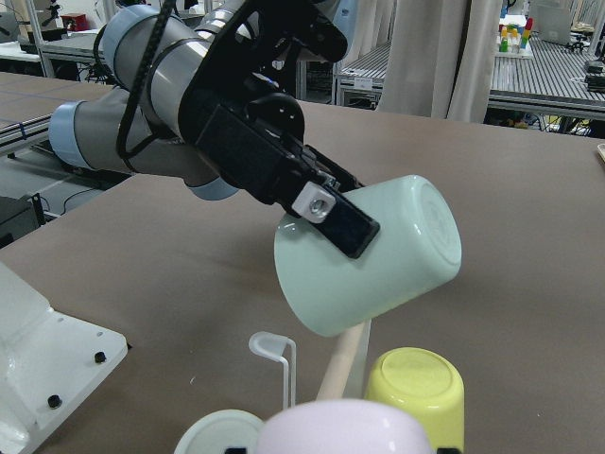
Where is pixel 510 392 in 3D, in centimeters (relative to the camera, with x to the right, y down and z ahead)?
(21.6, 17.3, 45.4)

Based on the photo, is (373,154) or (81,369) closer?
(81,369)

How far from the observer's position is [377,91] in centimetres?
191.1

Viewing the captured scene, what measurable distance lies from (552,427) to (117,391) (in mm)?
431

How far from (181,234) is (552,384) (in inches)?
21.54

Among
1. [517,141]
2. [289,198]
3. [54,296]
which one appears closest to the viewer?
[289,198]

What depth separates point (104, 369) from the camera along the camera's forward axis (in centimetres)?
45.7

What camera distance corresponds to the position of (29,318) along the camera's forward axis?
503mm

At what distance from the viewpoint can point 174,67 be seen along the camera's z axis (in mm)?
308

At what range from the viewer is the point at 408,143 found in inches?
43.01

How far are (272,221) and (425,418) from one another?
526 mm

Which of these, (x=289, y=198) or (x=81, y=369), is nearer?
(x=289, y=198)

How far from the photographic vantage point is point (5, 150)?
1246 millimetres

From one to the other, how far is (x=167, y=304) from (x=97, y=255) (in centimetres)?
17.0

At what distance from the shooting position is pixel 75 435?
40.3cm

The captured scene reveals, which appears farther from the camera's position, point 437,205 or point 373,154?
point 373,154

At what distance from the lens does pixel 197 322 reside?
536 mm

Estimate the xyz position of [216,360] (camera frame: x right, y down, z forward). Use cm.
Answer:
(-9.6, 14.9, 48.3)

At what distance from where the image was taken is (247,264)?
641 millimetres

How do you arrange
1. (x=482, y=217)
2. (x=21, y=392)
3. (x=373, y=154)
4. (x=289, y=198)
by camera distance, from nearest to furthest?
(x=289, y=198)
(x=21, y=392)
(x=482, y=217)
(x=373, y=154)

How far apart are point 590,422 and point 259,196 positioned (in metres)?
0.41

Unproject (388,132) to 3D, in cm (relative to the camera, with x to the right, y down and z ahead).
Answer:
(22.7, -24.6, 116.1)

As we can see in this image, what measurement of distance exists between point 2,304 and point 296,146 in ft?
1.31
